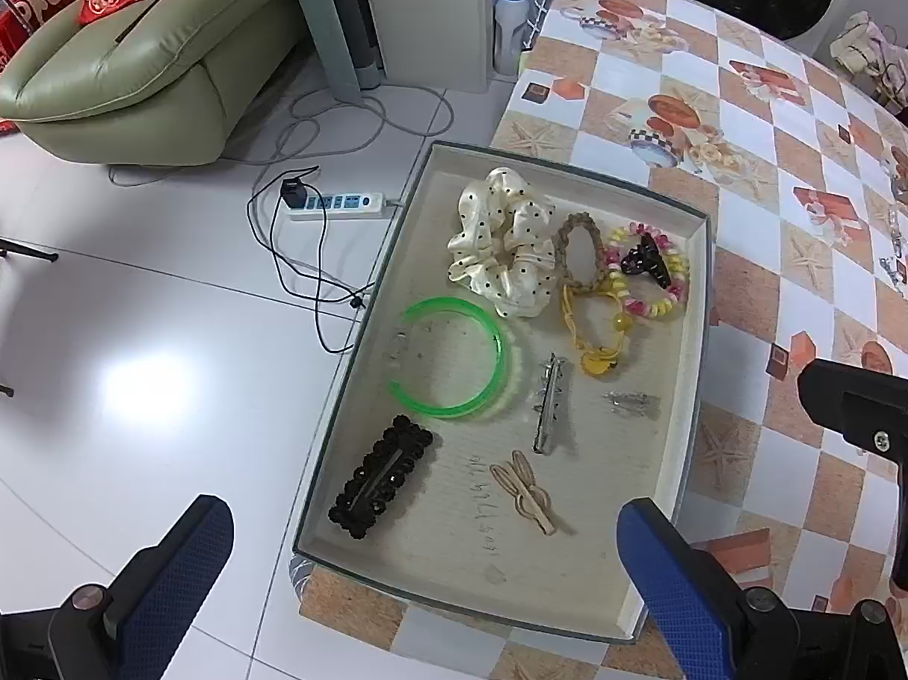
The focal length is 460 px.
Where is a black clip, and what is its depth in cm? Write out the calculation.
Location: (381, 481)
Opposite edges: (342, 529), (416, 423)
Span in the image = √((416 - 342)² + (529 - 423)²) = 129 px
Physical span ≈ 8.1 cm
Depth = focal length × physical span / span in the image = 460 × 8.1 / 129 = 28.9 cm
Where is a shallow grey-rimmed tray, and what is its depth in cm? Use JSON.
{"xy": [693, 381], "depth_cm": 25.5}
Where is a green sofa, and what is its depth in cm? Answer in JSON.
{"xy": [157, 60], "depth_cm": 56.3}
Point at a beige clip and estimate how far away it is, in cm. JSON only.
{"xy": [523, 493], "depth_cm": 26.8}
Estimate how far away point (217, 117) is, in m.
0.786
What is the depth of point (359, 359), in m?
0.277
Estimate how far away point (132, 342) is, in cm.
97.5
